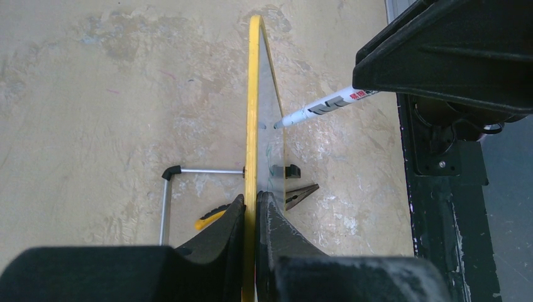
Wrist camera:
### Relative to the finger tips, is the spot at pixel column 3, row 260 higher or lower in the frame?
The spot at pixel column 3, row 260 is lower in the frame.

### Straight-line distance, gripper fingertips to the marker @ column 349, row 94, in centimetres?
8.0cm away.

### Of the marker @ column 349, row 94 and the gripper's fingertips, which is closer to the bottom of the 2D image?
The gripper's fingertips are closer to the bottom edge than the marker @ column 349, row 94.

